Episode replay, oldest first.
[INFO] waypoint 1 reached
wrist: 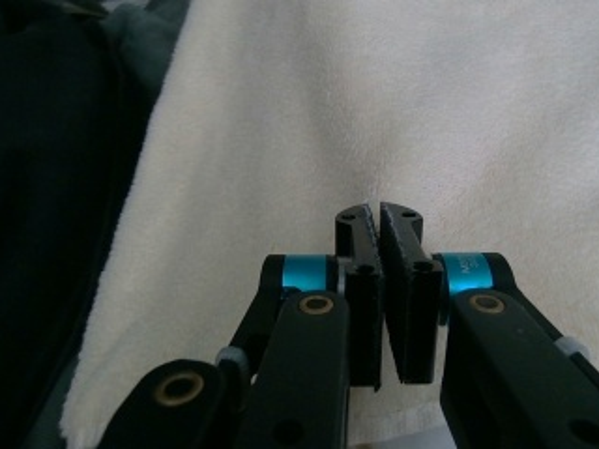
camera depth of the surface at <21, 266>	180 mm.
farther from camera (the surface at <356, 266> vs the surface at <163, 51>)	The surface at <163, 51>.
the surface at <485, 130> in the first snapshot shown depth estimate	165 mm.
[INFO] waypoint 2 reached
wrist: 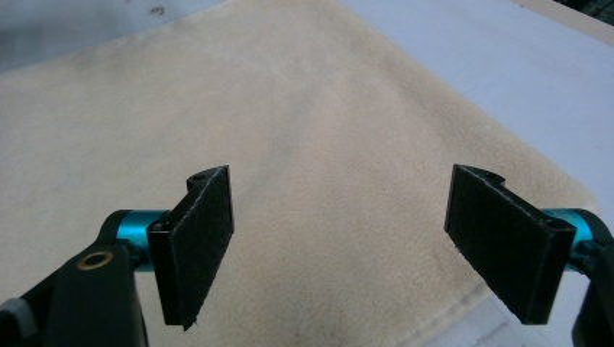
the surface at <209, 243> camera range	85 mm.
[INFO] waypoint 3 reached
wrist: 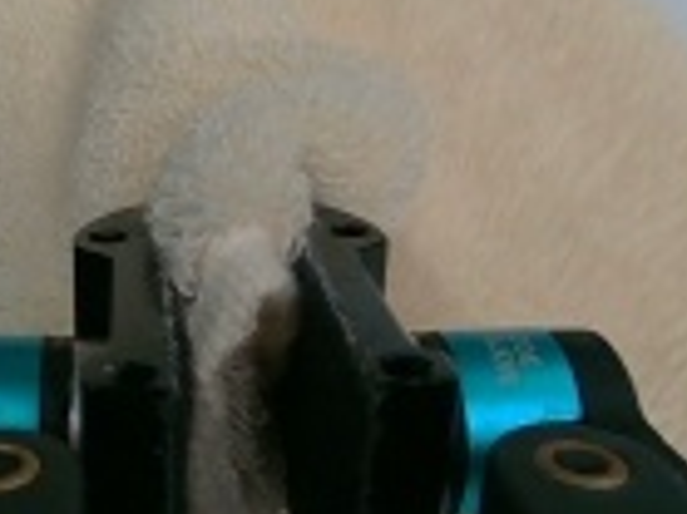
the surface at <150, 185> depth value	139 mm.
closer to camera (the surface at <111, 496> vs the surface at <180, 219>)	The surface at <111, 496>.
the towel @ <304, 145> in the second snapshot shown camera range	222 mm.
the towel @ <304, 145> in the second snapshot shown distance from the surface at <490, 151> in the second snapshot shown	126 mm.
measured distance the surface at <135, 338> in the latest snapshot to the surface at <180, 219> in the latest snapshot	29 mm.
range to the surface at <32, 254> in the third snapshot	154 mm.
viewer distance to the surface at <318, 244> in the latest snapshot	104 mm.
